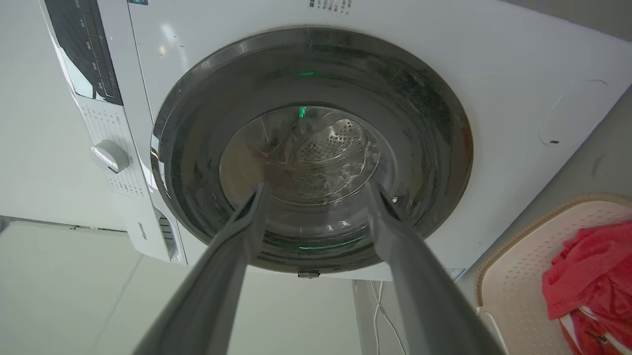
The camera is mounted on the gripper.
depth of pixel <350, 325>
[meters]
Depth: 1.382 meters.
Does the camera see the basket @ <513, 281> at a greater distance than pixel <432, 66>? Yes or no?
Yes
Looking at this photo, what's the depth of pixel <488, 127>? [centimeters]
It's roughly 39.1 centimeters from the lens.
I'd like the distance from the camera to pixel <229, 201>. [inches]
It's roughly 17.6 inches from the lens.
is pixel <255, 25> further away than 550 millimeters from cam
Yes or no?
No
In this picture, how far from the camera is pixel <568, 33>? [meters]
It's about 0.314 meters away.
